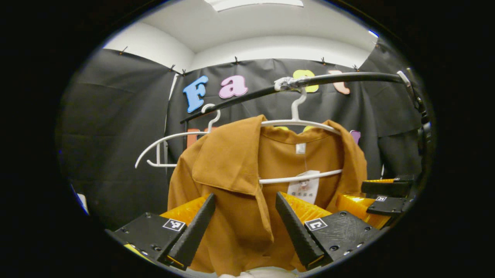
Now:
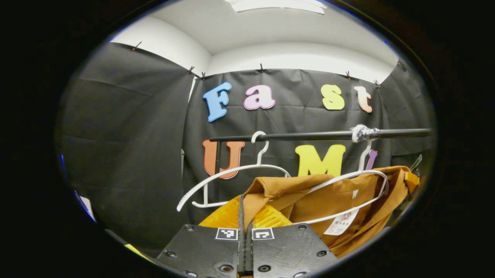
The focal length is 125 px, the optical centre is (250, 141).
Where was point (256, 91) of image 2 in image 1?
[231, 81]
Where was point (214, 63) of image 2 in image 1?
[196, 61]
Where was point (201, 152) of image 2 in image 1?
[182, 142]
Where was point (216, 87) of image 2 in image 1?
[195, 81]
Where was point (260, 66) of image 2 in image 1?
[235, 59]
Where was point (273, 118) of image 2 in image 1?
[246, 104]
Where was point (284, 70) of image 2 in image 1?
[257, 60]
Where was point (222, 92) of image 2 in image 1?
[200, 85]
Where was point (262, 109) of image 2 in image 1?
[235, 97]
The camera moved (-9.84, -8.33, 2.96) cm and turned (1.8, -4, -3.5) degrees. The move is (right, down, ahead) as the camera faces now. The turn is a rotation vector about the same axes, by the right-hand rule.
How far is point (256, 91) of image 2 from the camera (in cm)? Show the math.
In image 1: (231, 81)
Lens distortion: too large to triangulate
Estimated depth ~ 81.4 cm
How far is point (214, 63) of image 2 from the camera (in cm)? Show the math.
In image 1: (196, 61)
Lens distortion: too large to triangulate
Estimated depth ~ 147.1 cm
